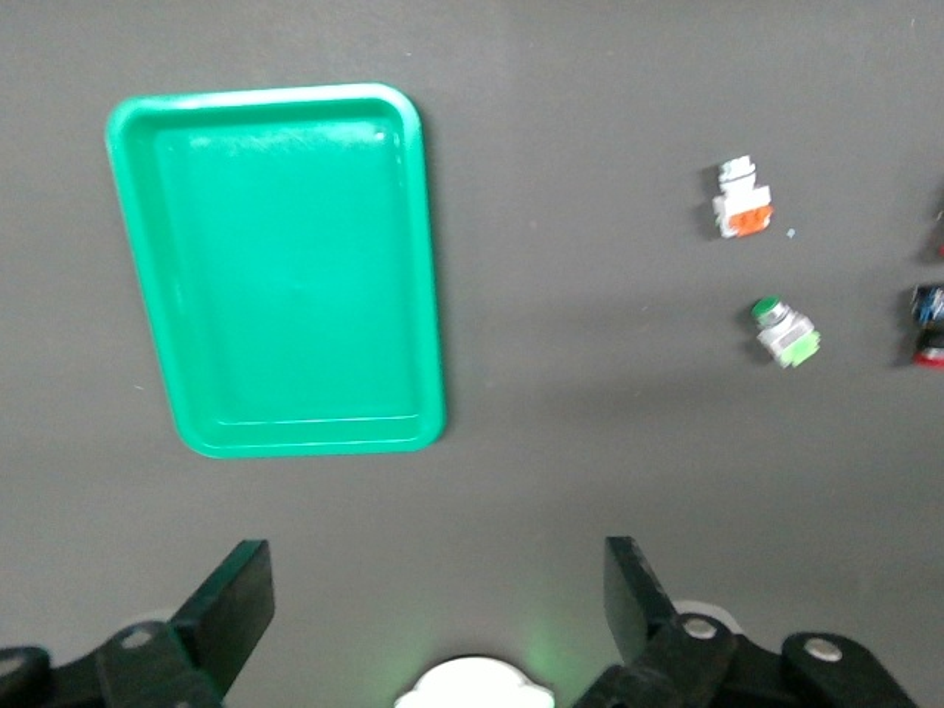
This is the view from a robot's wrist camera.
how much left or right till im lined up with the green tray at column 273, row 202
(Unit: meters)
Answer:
0.174 meters left
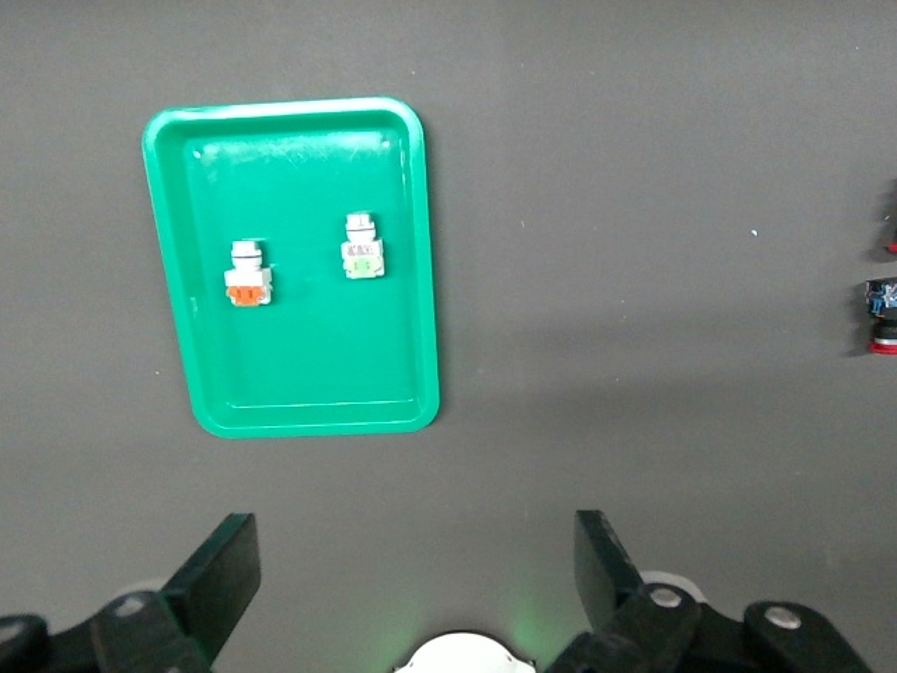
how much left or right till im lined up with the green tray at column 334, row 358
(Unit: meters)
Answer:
0.118 meters left
